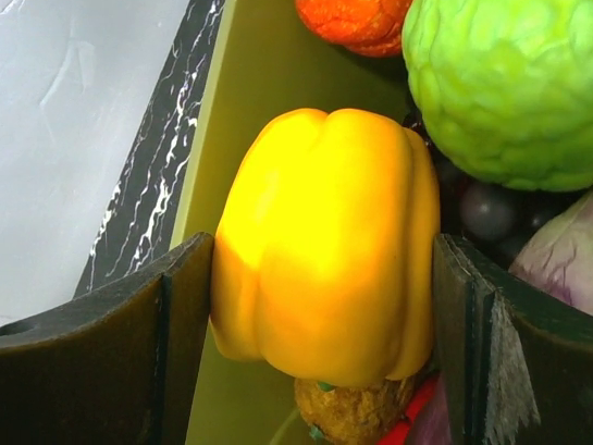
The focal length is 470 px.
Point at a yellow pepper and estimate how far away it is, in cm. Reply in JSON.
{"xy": [328, 226], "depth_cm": 12.2}
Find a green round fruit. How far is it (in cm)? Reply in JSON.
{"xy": [568, 21], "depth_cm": 9.2}
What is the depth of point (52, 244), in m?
0.56
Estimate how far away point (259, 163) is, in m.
0.14
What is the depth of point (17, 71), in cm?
45.9
